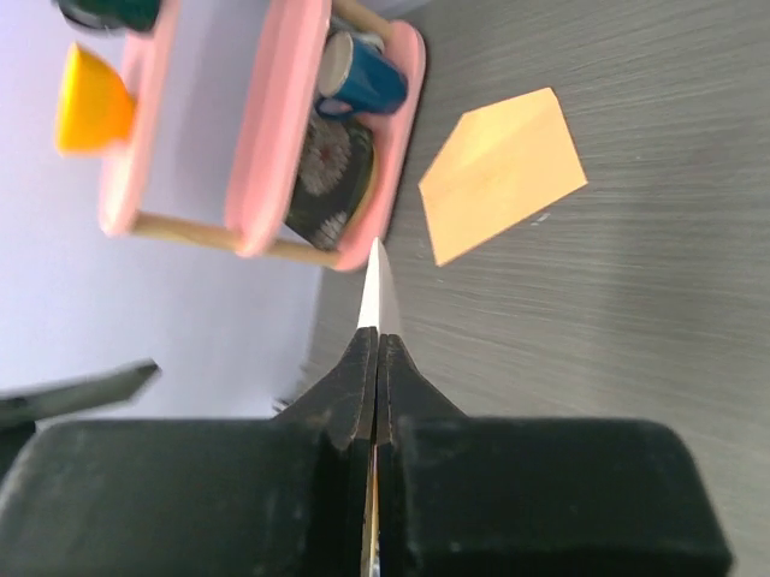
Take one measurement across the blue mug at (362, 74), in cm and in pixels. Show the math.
Physical span ≈ 9.1 cm
Endpoints: (359, 112), (366, 41)
Apparent span = sqrt((366 - 359)^2 + (112 - 41)^2) = 71 px
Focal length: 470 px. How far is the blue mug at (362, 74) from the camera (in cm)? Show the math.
Depth = focal length * physical span / apparent span = 470 * 9.1 / 71 = 60.2 cm
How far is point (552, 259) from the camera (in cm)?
50.1
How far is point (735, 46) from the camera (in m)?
0.395
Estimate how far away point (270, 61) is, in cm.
64.7
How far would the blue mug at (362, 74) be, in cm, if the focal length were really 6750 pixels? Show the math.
Depth = focal length * physical span / apparent span = 6750 * 9.1 / 71 = 865.1 cm
